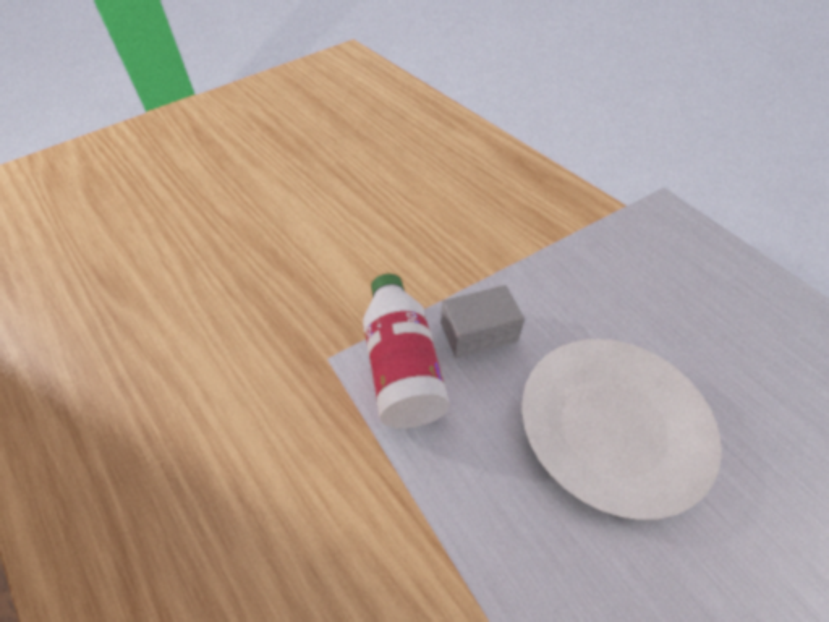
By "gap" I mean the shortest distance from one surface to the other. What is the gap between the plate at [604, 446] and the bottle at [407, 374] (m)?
Around 0.058m
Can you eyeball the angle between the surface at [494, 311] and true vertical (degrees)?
Around 90°
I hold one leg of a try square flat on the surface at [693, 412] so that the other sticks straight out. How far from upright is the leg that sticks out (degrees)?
Around 20°
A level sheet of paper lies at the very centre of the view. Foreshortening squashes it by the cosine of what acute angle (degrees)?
Around 37°
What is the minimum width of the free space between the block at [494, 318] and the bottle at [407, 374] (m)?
Around 0.017m
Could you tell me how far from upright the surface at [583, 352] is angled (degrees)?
Around 70°
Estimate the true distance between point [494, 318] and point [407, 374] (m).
Around 0.099m
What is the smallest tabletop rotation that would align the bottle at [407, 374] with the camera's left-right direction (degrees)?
Around 78°
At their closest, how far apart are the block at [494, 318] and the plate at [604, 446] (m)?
Around 0.030m
